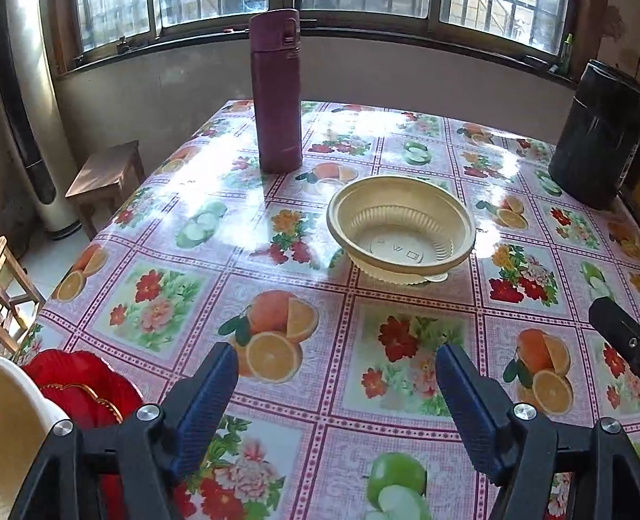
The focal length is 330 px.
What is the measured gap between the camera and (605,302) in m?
0.12

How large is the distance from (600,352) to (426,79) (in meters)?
1.12

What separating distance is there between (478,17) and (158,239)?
4.867 feet

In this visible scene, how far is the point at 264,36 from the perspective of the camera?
30.9 cm

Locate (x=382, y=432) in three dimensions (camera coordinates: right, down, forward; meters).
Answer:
(0.043, 0.122, 0.206)

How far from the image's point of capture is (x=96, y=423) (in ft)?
0.57

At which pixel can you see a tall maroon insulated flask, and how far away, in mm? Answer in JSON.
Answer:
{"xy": [276, 90], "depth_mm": 362}

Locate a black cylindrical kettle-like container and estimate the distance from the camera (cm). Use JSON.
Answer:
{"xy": [598, 135], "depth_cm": 34.7}

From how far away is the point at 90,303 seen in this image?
27.3cm

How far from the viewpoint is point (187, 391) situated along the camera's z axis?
84 mm

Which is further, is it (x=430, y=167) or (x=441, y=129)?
(x=441, y=129)

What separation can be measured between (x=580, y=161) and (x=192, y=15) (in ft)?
5.27

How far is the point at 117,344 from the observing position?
0.25 metres

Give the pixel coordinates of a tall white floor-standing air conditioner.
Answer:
(9, 87)

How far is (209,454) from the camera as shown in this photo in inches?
7.55

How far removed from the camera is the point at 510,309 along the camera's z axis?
0.27 metres

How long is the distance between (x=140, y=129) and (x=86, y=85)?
45.4cm

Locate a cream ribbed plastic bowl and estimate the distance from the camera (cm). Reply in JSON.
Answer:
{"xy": [401, 229], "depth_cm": 35.4}

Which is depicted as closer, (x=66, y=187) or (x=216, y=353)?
(x=216, y=353)

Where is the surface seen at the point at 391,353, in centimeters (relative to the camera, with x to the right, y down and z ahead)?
(5.7, 7.5, 25.1)

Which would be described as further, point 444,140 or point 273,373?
point 444,140
